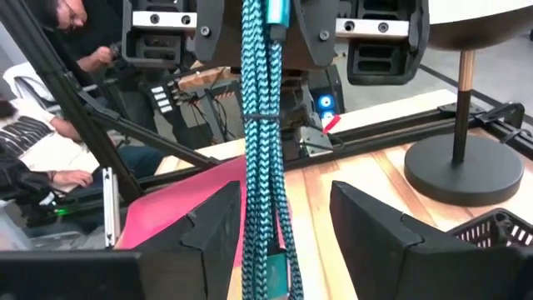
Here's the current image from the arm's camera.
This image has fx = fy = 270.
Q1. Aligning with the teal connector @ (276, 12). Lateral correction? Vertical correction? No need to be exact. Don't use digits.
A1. Left by one centimetre, up by seven centimetres.

